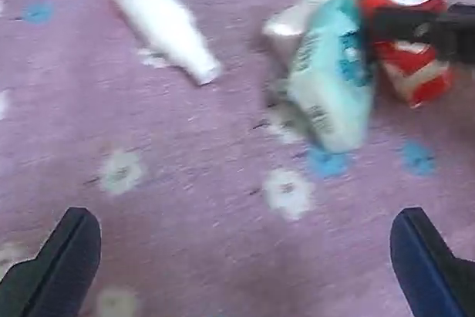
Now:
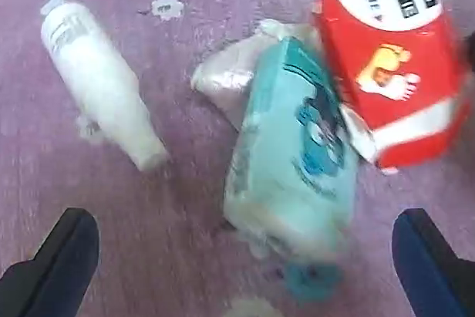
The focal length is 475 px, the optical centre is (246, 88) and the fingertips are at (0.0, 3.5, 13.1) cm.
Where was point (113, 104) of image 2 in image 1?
[180, 38]
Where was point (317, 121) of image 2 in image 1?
[354, 53]
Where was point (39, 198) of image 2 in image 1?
[114, 103]
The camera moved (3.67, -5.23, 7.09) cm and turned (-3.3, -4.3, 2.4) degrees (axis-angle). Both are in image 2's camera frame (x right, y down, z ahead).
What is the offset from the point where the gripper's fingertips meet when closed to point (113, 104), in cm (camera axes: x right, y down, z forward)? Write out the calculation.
Same point in image 1: (180, 38)
Lens distortion: small
With the camera's turn undone = (180, 38) rotated by (3.3, 4.3, -2.4) degrees = (213, 13)
Parallax in x = 213 - 113 = 100 px
Pixels from centre = 213 - 246 = -33 px
Depth = (focal length * move right - pixels from centre * move ahead) / parallax = (475 * 3.67 - (-33) * 7.09) / 100 = (1743.25 - (-233.97)) / 100 = 1977.22 / 100 = 19.8 cm
Right of the camera: about -5.7 cm
Down from the camera: about 0.7 cm
Offset = (right, down, depth) - fingertips = (-5.7, 0.7, 19.8) - (0.0, 3.5, 13.1) = (-5.7, -2.8, 6.7) cm
Between the fingers? no
